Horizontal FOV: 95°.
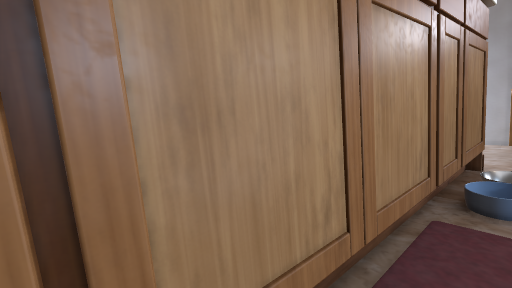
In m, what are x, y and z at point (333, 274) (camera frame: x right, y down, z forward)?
(0.185, 0.311, 0.563)

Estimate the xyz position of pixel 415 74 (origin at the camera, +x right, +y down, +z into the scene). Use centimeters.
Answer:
(42.8, -18.6, 63.3)

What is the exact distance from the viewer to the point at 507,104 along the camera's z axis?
71.03 inches

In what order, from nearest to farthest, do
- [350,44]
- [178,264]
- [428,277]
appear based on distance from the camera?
[178,264] → [350,44] → [428,277]

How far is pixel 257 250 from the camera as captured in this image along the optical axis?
0.320 meters

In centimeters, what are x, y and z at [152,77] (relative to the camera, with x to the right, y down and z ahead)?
(-10.0, -6.4, 22.8)

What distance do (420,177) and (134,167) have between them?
2.510 ft

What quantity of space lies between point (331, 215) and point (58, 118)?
15.88 inches

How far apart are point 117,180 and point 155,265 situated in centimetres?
9.8

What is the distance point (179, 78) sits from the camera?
0.245 meters

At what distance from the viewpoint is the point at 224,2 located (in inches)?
10.73

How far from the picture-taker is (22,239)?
172 millimetres

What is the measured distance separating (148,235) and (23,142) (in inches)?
4.95

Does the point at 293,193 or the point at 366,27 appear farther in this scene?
the point at 366,27

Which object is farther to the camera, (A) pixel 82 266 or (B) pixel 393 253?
(B) pixel 393 253

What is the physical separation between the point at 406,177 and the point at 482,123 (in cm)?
95.4

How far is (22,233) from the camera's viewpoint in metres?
0.172

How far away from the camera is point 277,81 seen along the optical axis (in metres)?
0.329

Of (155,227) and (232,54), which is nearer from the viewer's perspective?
(155,227)

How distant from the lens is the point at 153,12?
0.743 ft

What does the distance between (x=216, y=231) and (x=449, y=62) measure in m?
0.972

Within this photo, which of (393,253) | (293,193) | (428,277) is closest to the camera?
(293,193)

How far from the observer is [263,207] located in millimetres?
323
